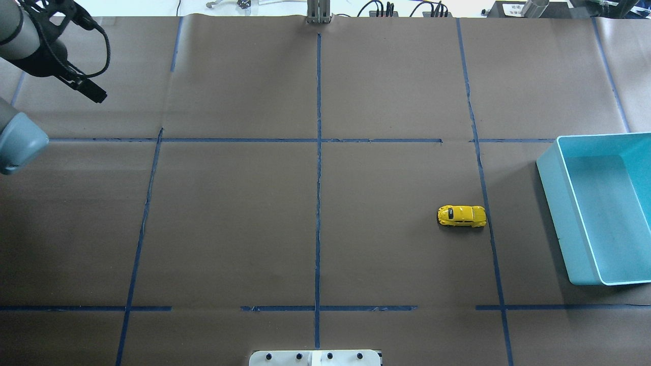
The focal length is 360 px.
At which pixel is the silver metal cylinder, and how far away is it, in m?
(531, 8), 1.076 m
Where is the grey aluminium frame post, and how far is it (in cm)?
(318, 11), 99.1 cm
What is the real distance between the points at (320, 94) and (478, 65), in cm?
44.6
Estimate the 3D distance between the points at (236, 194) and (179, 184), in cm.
14.0
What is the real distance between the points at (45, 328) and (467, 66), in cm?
117.9
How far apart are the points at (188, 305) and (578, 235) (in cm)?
83.5
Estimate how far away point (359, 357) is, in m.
0.709
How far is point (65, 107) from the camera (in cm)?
92.9
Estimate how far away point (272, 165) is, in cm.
86.9
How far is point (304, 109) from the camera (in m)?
0.932
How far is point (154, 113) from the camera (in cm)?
92.6
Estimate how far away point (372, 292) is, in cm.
76.8
